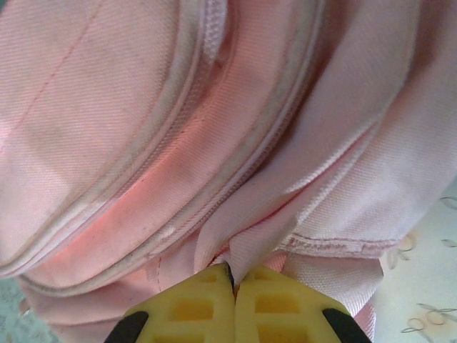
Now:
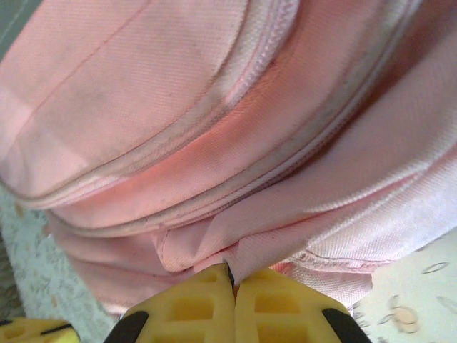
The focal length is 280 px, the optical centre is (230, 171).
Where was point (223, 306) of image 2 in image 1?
on the gripper
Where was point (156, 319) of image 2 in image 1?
on the gripper
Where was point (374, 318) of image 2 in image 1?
out of view
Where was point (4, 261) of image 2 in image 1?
out of view
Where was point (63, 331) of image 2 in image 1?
out of view
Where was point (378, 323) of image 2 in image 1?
out of view
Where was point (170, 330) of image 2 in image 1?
on the gripper
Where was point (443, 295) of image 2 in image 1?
out of view
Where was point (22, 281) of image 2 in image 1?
out of view
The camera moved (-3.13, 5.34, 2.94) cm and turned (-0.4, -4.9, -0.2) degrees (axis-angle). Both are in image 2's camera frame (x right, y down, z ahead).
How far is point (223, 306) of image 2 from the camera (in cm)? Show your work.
In image 1: it moves with the camera, so can't triangulate
Depth: about 6.5 cm
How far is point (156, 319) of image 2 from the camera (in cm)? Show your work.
In image 1: it moves with the camera, so can't triangulate
Depth: about 6.0 cm
